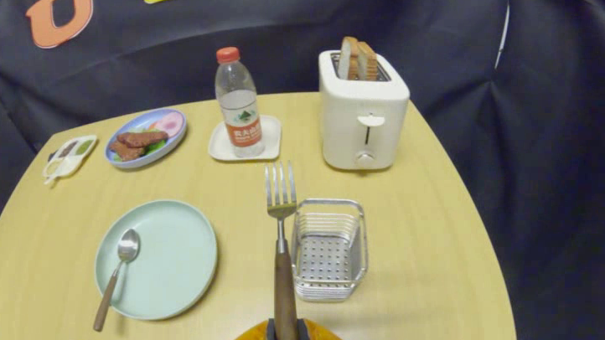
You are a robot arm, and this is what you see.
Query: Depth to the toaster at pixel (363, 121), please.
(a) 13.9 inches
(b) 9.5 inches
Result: a
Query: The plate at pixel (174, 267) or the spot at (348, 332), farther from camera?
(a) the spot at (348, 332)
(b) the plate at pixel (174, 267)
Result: b
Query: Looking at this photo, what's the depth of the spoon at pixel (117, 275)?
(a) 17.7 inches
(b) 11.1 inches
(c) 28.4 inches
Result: b
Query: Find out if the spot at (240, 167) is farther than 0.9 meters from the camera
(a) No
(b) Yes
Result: a
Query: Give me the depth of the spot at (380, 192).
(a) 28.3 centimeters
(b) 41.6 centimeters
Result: b
